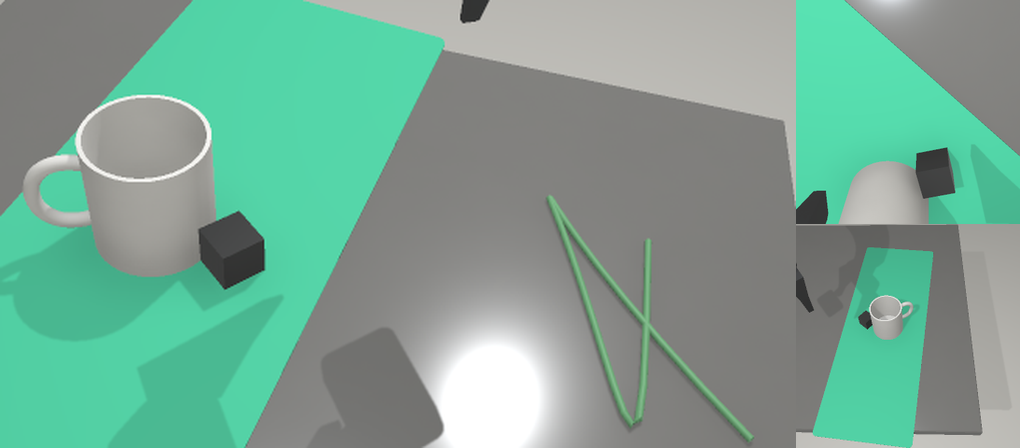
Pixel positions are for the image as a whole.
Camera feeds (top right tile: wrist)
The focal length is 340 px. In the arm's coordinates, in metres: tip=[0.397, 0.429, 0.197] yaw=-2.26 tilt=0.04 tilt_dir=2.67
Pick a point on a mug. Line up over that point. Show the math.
Mug: pixel (883, 209)
Going straight down, the gripper lands at: (937, 41)
Offset right in the image ~ -0.042 m
Offset up in the image ~ -0.123 m
Image right, in the arm's axes = (cos(yaw), sin(yaw)) = (cos(-2.26), sin(-2.26)) = (-0.636, -0.772)
Image up, in the arm's axes = (-sin(yaw), cos(yaw)) = (0.772, -0.636)
Move = offset right * image right + offset up * image up = -0.042 * (-0.636, -0.772) + (-0.123) * (0.772, -0.636) = (-0.068, 0.111) m
Goal = tip + move = (0.397, 0.429) + (-0.068, 0.111) = (0.329, 0.540) m
Distance to move = sqrt((-0.068)**2 + 0.111**2) = 0.130 m
Lined up to begin with (within 0.02 m)? 0.130 >= 0.02, so no
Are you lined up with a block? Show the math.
Block: pixel (935, 173)
Going straight down, the gripper lands at: (937, 41)
Offset right in the image ~ 0.000 m
Offset up in the image ~ -0.114 m
Image right, in the arm's axes = (cos(yaw), sin(yaw)) = (cos(-2.26), sin(-2.26)) = (-0.636, -0.772)
Image up, in the arm's axes = (-sin(yaw), cos(yaw)) = (0.772, -0.636)
Move = offset right * image right + offset up * image up = 0.000 * (-0.636, -0.772) + (-0.114) * (0.772, -0.636) = (-0.088, 0.073) m
Goal = tip + move = (0.397, 0.429) + (-0.088, 0.073) = (0.309, 0.502) m
Distance to move = sqrt((-0.088)**2 + 0.073**2) = 0.114 m
Lined up (within 0.02 m)? 0.114 >= 0.02, so no
